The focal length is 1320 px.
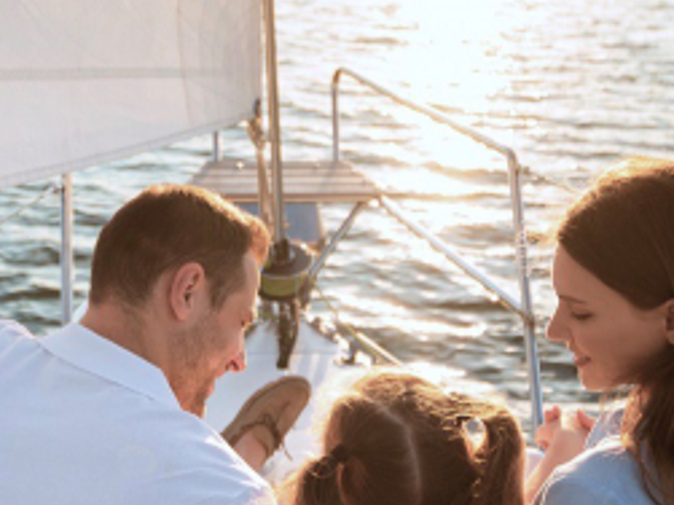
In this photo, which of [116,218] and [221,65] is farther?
[221,65]

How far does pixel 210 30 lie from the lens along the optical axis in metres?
2.67

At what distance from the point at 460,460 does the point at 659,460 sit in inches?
9.0

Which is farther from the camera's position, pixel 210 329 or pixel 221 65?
pixel 221 65

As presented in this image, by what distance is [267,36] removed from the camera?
3000mm

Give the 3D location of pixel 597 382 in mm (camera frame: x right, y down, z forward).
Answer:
(278, 140, 1452)

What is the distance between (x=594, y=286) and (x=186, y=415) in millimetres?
427

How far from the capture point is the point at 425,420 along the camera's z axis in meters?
1.44

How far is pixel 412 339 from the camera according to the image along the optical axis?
6744 millimetres

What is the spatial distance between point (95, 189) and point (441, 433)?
8.63 metres

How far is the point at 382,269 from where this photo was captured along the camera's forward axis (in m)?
7.98

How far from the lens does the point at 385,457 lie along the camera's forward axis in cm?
141

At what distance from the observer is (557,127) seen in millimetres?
13585

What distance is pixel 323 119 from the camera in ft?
41.4

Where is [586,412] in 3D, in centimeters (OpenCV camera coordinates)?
(34, 22, 185)

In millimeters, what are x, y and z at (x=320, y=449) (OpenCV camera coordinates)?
(-20, 218, 1462)

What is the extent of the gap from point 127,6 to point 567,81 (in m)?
15.2

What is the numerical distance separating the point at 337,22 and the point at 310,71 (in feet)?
24.0

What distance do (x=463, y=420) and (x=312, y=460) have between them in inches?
7.0

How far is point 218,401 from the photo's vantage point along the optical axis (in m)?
3.23
